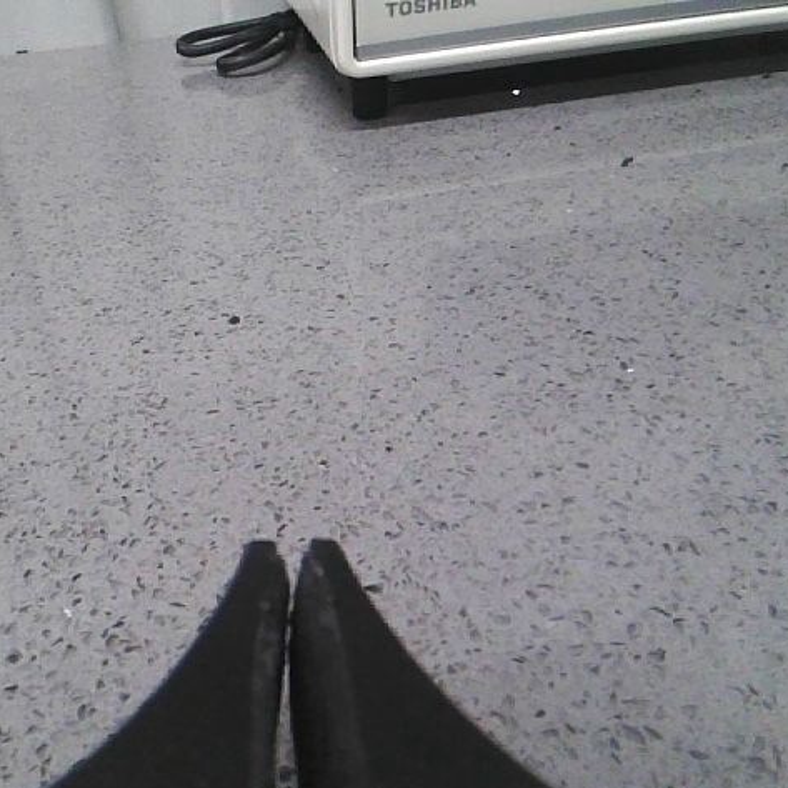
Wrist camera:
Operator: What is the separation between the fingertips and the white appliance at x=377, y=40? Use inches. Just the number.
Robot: 12.1
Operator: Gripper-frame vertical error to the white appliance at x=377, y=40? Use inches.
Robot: 3.1 up
